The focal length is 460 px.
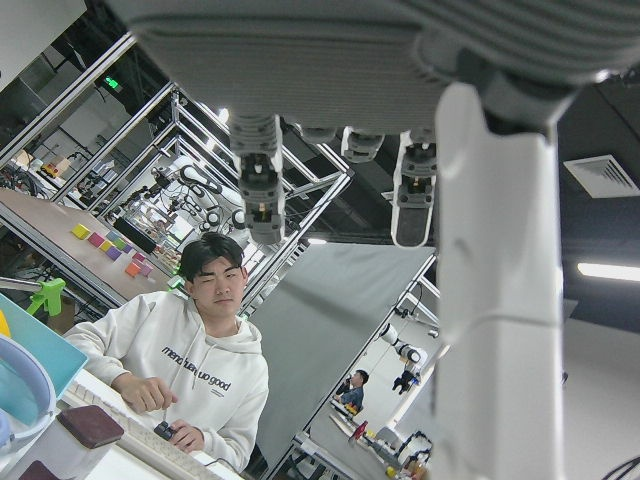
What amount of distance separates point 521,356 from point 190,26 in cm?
7.8

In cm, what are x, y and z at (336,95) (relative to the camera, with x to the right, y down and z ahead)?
(0.3, -3.1, 9.9)

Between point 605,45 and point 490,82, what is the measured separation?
0.64 inches

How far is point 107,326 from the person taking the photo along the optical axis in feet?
4.364

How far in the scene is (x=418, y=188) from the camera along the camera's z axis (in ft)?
0.685

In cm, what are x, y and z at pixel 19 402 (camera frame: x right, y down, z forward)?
(-37.9, 20.6, 57.7)

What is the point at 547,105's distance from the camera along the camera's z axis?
74 mm

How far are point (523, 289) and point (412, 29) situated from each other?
4.7 centimetres

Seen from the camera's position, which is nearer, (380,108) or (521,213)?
(521,213)

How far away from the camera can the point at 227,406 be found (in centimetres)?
131.5

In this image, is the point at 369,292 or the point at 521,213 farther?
the point at 369,292

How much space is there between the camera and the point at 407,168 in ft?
0.664

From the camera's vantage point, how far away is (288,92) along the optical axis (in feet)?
0.324

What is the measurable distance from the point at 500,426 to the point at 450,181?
41 mm

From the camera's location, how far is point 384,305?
2512 millimetres

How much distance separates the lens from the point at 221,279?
136.6 cm

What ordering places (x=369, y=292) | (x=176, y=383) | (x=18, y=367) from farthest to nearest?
(x=369, y=292) → (x=176, y=383) → (x=18, y=367)

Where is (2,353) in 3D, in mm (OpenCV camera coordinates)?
(-417, 151, 602)

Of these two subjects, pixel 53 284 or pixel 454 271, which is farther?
pixel 53 284

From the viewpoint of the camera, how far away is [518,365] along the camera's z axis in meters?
0.073

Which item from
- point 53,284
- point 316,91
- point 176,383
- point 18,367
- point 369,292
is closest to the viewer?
point 316,91

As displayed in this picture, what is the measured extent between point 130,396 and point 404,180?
3.649 ft
